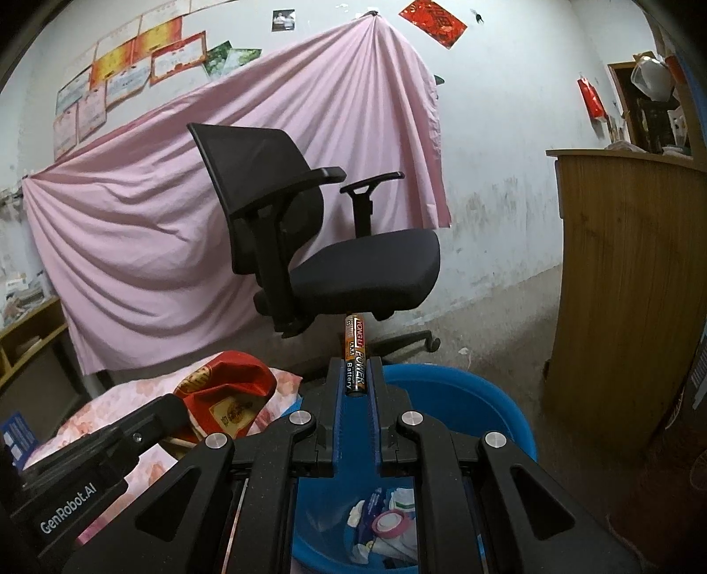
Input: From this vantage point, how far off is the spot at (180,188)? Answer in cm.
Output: Around 82.3 cm.
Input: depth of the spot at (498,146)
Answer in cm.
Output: It's 114.6 cm away.
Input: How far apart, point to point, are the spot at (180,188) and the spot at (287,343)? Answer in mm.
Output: Looks like 796 mm.
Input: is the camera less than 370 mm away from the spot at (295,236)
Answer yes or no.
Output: no
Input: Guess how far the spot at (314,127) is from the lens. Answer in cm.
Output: Somewhere near 90.5 cm.
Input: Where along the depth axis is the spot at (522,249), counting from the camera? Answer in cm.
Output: Its depth is about 137.5 cm.
